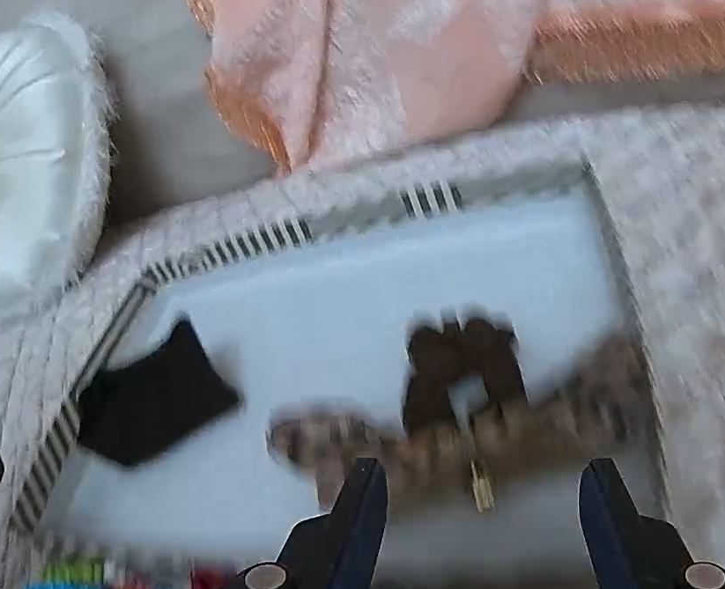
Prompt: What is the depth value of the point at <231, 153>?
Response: around 0.588 meters

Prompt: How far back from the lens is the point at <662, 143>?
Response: around 0.328 meters

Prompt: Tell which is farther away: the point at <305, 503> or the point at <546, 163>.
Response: the point at <546, 163>

